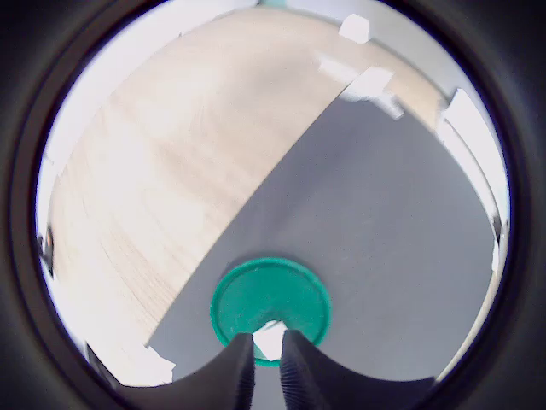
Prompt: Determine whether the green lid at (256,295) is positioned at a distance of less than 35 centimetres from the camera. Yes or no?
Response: Yes

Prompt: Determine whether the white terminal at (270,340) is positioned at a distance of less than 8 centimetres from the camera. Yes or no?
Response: No

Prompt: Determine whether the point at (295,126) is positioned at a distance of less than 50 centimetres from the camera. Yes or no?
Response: Yes

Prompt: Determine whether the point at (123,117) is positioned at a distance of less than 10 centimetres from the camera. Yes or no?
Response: No

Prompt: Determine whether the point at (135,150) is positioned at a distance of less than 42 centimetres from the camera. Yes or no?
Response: Yes

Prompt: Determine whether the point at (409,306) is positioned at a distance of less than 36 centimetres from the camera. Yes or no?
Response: Yes

